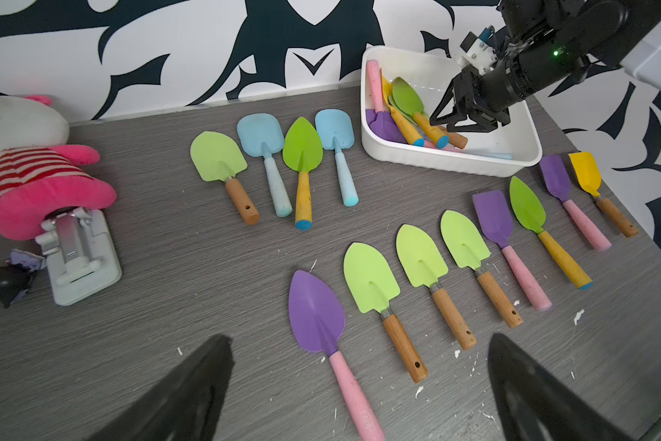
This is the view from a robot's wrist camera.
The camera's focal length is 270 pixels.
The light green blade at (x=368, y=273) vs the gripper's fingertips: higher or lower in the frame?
higher

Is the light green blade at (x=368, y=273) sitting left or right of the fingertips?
right

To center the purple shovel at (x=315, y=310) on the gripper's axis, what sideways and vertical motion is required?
2.0 inches to the left; 7.9 inches down

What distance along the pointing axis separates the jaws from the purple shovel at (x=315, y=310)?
7.8 inches

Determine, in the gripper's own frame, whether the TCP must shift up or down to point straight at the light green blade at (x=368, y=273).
down

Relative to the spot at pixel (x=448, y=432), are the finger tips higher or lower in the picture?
higher

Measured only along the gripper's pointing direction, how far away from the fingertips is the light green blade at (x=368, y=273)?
10.0 inches

